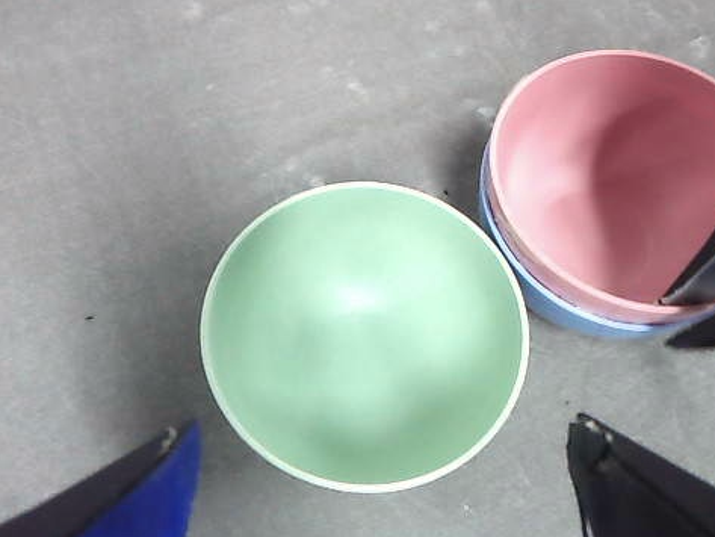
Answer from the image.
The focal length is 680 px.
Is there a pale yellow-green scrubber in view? no
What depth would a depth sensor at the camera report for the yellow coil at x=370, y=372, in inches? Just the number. can't see any yellow coil
I need to know which is nearer the camera, pixel x=395, y=325 or pixel x=232, y=416. pixel x=232, y=416
Any idea how far pixel x=9, y=192 is from pixel x=18, y=192, in inches? Just the number. 0.2
How far off is the green bowl at x=362, y=339 from whoever took this picture, in inches? Just the number. 15.5
